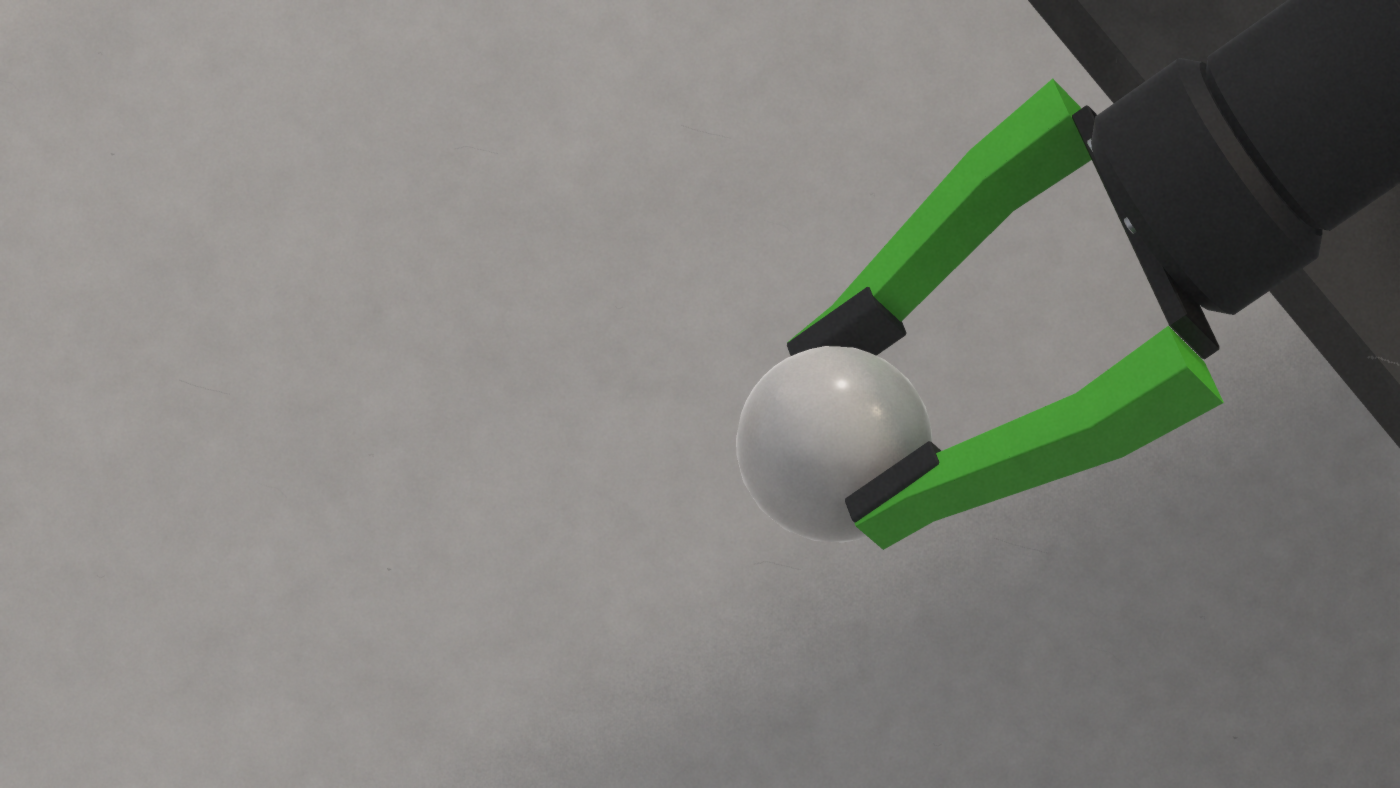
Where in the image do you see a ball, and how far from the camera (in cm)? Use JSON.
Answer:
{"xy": [825, 436], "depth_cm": 123.3}

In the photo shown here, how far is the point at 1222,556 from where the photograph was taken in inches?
84.33

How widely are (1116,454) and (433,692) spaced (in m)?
0.95

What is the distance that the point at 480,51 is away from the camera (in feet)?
7.61

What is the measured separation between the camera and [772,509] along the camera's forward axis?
4.099 feet

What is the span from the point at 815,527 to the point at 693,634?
0.88 meters

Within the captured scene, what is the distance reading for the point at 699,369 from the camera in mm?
2208

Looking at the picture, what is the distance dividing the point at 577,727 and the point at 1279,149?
0.96 metres

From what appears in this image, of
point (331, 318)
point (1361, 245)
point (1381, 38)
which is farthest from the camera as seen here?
point (331, 318)

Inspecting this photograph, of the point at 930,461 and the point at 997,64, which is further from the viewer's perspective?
the point at 997,64

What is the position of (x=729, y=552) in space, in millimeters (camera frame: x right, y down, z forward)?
(15, 78, 2150)

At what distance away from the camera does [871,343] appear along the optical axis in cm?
127.7

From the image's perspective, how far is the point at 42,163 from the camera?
7.506 ft

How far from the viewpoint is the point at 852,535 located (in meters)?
1.25

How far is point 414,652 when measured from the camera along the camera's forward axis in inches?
83.63

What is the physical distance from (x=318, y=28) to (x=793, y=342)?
109.2 cm

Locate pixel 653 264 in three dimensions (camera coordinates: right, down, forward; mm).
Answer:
(-24, -67, 2244)

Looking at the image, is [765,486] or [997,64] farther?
[997,64]
